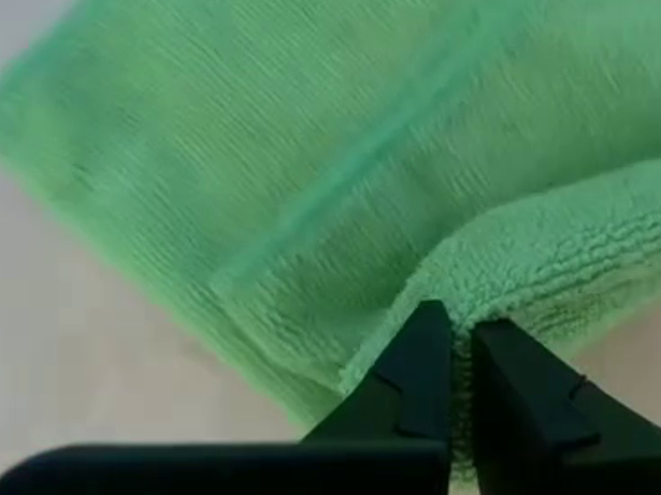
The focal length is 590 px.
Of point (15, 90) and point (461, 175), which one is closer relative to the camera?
point (461, 175)

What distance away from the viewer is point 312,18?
13.9cm

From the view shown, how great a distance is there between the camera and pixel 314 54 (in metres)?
0.14

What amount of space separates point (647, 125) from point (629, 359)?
54 mm

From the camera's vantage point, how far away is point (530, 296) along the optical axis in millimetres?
93

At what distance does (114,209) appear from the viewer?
0.477 feet

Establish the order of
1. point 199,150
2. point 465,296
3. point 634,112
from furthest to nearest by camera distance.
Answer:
point 199,150
point 634,112
point 465,296

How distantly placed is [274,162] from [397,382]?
0.08 meters

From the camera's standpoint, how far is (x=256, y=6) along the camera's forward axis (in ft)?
0.47

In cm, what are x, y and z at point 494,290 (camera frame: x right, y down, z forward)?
(2.8, 0.7, 9.5)

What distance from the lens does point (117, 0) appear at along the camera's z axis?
0.490 ft

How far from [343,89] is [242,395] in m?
0.08

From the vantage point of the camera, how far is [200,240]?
14.1 centimetres

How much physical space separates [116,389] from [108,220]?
4.3 cm

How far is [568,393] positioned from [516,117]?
0.250 feet

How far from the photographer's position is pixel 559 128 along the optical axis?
0.406 ft

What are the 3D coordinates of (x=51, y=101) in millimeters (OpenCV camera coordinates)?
(-67, -36, 151)

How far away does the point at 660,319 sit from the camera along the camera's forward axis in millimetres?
127

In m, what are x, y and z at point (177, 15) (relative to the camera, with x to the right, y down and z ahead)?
(-0.037, -0.056, 0.146)

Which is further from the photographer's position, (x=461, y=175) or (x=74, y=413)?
(x=74, y=413)

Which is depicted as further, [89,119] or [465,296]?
[89,119]

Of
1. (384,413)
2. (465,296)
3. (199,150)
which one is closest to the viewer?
(384,413)

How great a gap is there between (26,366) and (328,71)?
0.352 feet
